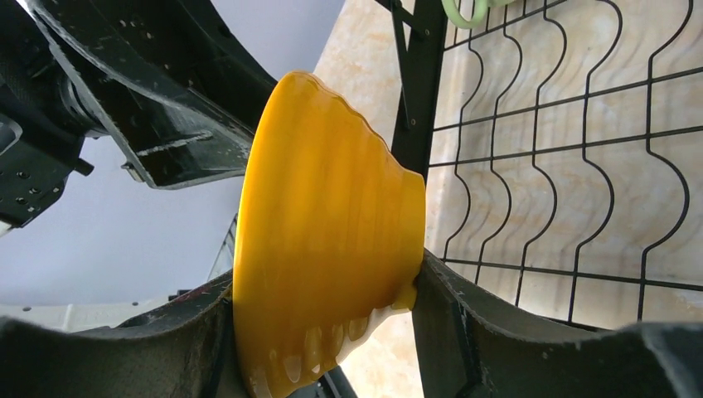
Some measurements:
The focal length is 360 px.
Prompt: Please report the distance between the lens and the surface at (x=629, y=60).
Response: 24.0 cm.

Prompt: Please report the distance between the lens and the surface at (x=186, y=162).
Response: 20.0 cm.

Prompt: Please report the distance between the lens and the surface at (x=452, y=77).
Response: 35.7 cm.

